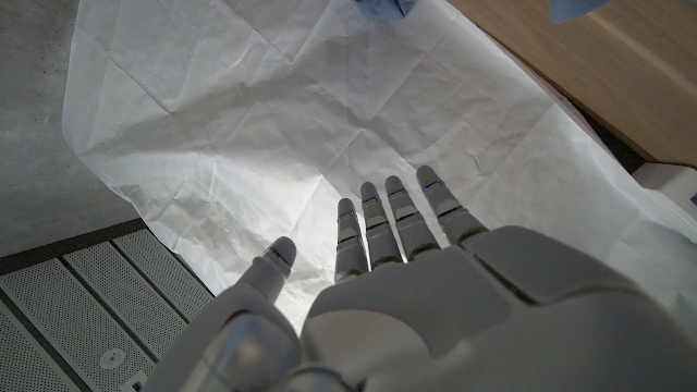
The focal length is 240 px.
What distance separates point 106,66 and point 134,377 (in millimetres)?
1067

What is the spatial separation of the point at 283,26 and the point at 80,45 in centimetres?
66.5

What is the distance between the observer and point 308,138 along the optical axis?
50.0 centimetres

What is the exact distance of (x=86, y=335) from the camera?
0.983 m

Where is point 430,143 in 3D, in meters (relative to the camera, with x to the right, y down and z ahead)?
(0.164, -0.101, 0.452)

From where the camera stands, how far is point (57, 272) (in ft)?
3.503

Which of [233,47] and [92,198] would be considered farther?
[92,198]

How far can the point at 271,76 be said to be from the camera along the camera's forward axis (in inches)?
22.27

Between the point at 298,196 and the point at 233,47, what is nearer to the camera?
the point at 298,196

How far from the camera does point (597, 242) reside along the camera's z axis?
43.0 centimetres

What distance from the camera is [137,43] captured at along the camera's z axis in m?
0.662

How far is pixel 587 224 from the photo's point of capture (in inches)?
16.87

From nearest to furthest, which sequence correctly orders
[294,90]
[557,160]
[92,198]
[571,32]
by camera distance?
1. [571,32]
2. [557,160]
3. [294,90]
4. [92,198]

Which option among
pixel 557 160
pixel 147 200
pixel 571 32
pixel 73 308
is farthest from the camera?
pixel 73 308

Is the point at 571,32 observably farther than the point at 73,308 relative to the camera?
No

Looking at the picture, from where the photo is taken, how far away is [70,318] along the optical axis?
38.97 inches

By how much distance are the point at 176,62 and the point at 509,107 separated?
78.5 centimetres

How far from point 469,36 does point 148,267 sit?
1.680 m

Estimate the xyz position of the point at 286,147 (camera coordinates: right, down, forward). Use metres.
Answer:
(-0.118, -0.106, 0.511)

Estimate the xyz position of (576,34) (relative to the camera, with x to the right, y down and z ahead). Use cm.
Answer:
(28.4, -18.8, 29.4)

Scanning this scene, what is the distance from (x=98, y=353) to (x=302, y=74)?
4.206ft

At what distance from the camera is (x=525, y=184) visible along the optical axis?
42.9 cm

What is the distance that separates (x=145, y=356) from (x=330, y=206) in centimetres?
117.8
